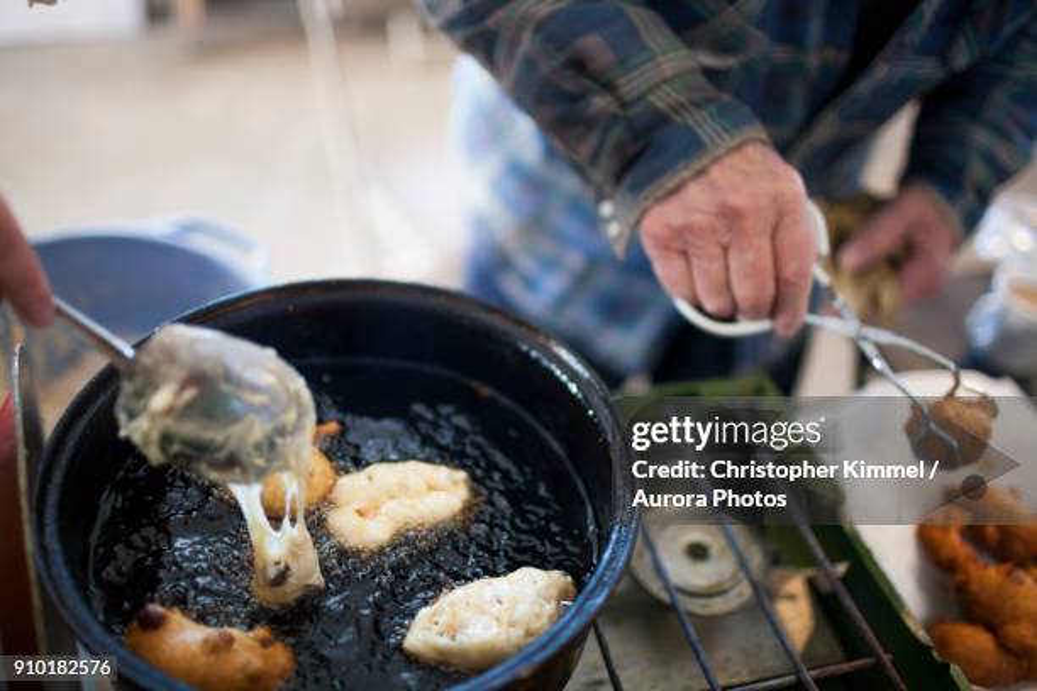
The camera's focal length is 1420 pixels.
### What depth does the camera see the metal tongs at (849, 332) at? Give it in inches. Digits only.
33.5

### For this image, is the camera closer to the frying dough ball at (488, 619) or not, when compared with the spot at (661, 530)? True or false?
True

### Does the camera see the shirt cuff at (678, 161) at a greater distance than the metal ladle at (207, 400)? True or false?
True

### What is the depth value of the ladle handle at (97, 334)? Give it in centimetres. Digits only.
68.2

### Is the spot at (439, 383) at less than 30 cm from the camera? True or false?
False

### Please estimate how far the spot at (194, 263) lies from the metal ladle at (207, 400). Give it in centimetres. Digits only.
48.5

